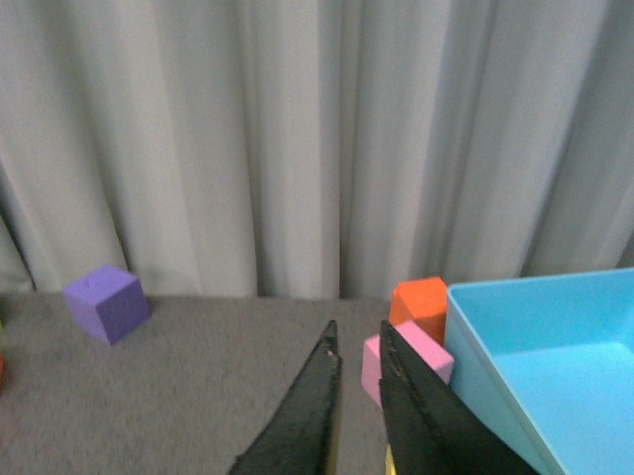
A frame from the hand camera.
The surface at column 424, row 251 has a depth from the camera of 0.52 meters.
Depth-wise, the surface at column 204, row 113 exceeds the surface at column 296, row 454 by 0.34 meters.
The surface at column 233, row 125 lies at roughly 0.42 meters from the camera.
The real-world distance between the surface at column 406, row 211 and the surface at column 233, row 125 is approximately 0.22 meters.
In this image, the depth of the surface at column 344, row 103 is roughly 0.43 meters.
